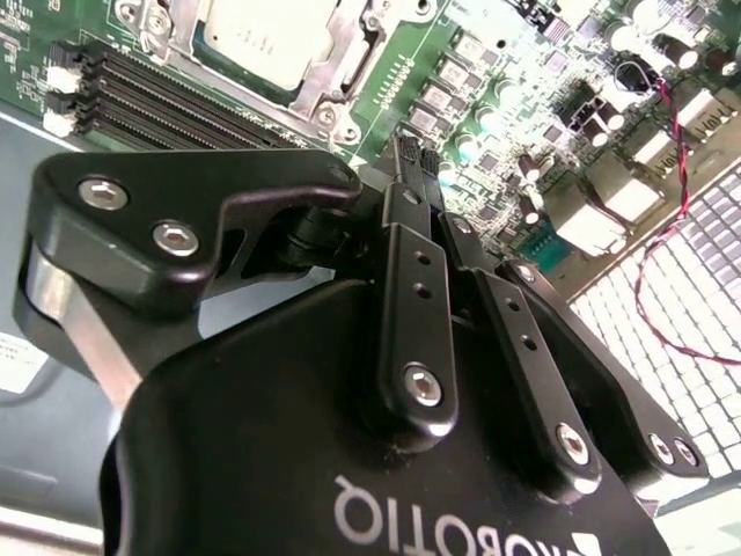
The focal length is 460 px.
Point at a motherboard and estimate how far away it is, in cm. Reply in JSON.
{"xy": [530, 95], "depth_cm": 18.1}
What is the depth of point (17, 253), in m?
0.157
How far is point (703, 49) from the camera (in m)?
0.166
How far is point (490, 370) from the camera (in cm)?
9.2
